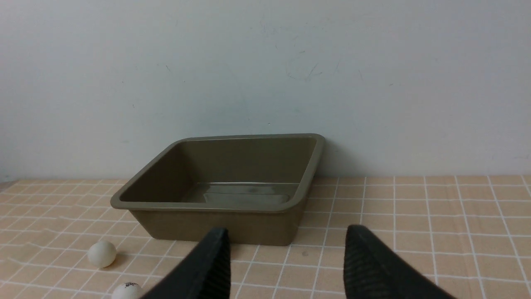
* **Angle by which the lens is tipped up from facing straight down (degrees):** 66
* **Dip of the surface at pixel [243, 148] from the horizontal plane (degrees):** 86
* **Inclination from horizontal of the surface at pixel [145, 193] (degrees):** 76
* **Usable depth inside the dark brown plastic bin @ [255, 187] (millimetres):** 86
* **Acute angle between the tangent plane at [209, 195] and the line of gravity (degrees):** 87
